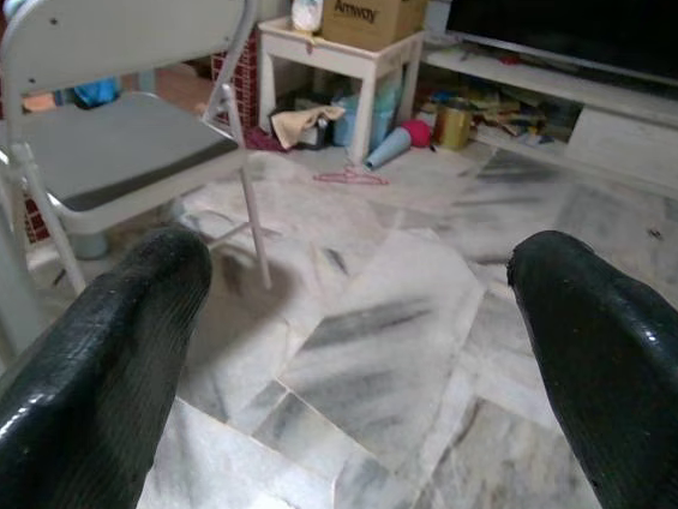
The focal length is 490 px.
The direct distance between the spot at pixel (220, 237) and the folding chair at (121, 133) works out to 40.1cm.
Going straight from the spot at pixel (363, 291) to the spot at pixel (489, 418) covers 41.2cm.
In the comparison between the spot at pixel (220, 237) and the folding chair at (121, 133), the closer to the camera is the folding chair at (121, 133).
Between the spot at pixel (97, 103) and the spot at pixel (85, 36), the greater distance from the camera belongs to the spot at pixel (97, 103).
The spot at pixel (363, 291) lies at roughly 123.1cm from the camera.
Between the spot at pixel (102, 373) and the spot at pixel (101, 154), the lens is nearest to the spot at pixel (102, 373).
